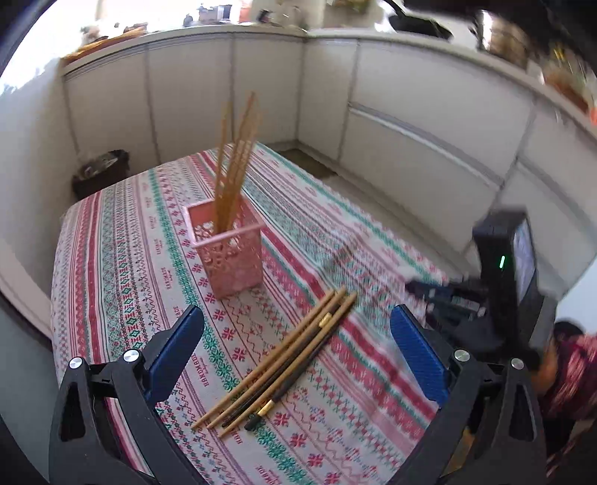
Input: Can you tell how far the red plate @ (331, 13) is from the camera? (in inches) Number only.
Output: not visible
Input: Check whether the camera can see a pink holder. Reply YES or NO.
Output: YES
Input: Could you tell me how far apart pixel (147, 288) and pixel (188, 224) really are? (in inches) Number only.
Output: 5.3
